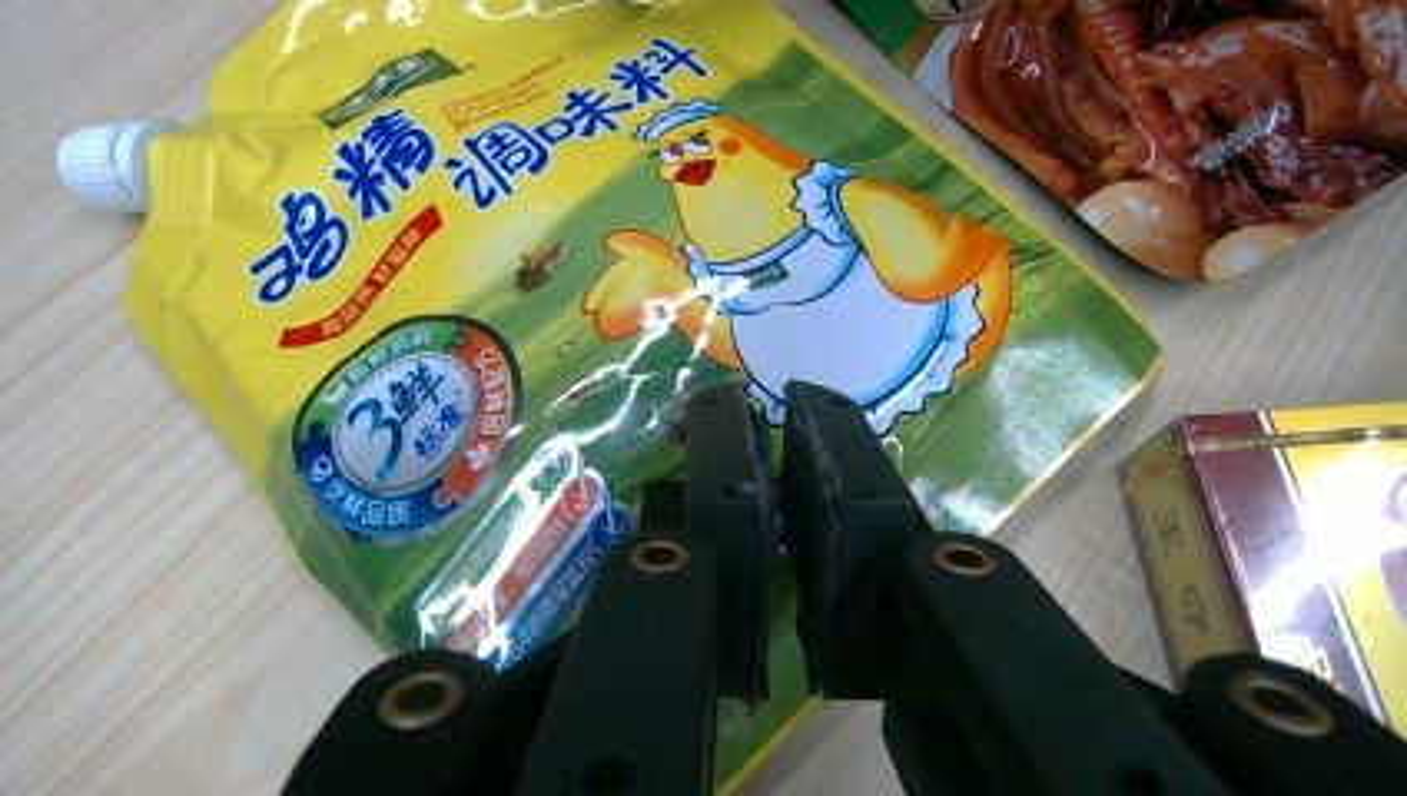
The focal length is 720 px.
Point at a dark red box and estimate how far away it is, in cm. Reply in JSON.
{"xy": [1289, 548], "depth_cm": 9.6}
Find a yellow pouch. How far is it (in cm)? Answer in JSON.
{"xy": [549, 313], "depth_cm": 12.4}
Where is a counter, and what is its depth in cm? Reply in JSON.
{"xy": [114, 548], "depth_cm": 14.3}
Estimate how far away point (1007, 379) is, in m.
0.10
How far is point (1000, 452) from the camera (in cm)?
10.0
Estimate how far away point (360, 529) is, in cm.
11.5
